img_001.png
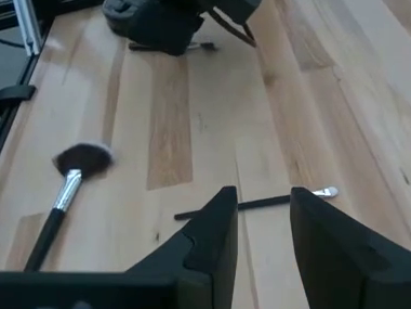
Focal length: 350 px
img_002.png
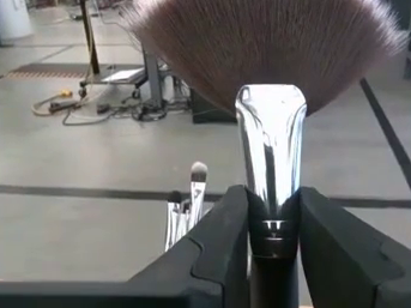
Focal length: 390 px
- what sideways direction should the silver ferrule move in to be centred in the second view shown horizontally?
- Left.
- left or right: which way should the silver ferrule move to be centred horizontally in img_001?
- Right.
